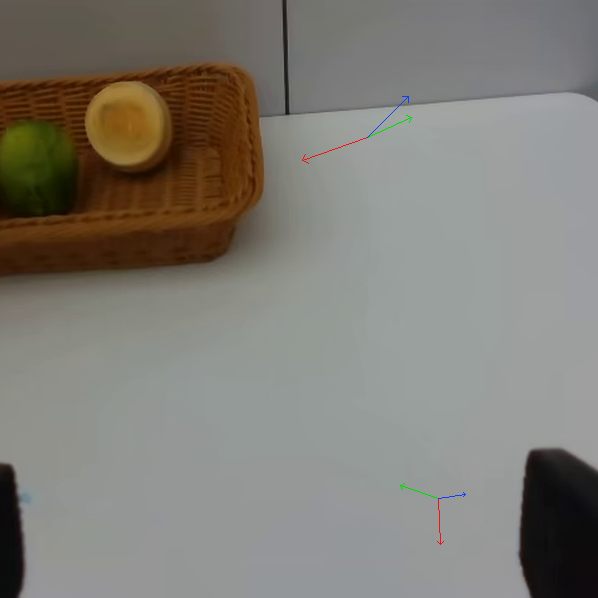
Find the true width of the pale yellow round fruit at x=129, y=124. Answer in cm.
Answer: 6.4 centimetres
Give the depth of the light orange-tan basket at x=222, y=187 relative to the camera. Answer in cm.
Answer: 58.9 centimetres
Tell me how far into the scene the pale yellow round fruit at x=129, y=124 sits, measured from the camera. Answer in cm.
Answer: 57.0 centimetres
